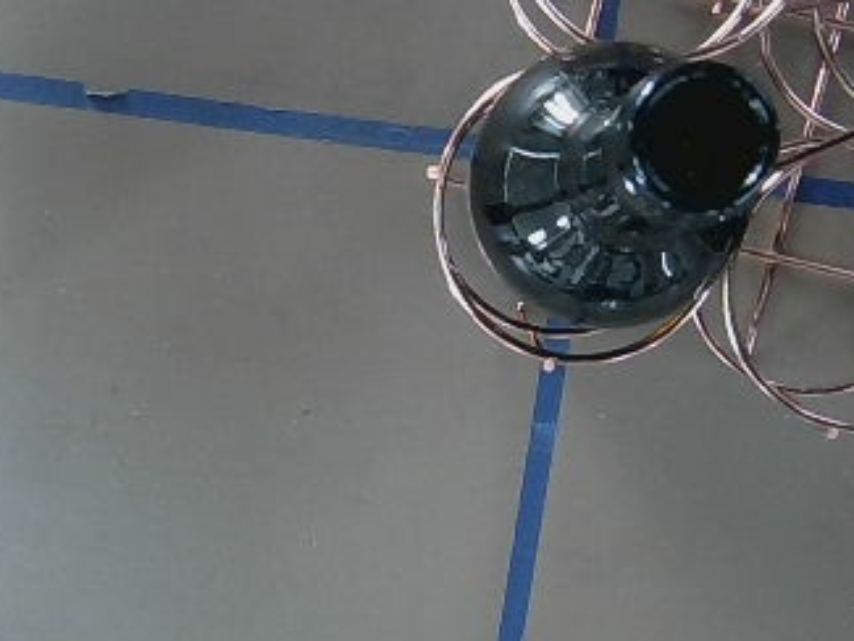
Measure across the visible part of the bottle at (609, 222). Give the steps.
True size ≈ 6.8 cm
Edges: (586, 325), (649, 49)
Size in pixels = √((649 − 586)² + (325 − 49)²) = 283 px
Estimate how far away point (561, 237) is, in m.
0.29
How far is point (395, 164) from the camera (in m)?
0.46
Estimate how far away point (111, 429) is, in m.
0.48
